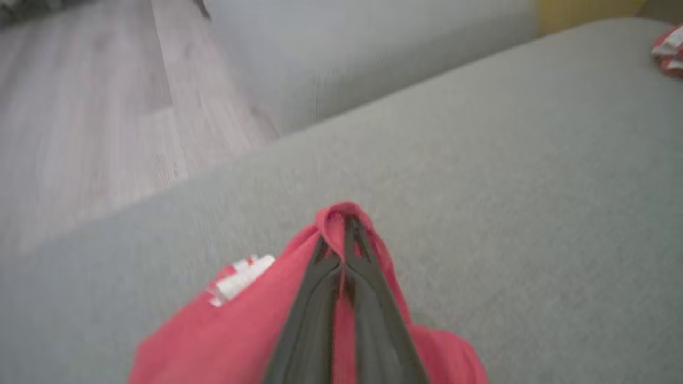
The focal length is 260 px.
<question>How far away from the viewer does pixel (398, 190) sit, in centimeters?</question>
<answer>21 cm</answer>
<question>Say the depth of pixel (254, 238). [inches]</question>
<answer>8 in</answer>
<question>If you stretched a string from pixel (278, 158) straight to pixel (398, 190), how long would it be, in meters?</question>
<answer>0.12 m</answer>
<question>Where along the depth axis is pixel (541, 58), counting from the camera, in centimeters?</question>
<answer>31 cm</answer>
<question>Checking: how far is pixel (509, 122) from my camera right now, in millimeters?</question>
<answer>242 mm</answer>
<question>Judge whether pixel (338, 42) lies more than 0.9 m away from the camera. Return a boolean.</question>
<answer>False</answer>
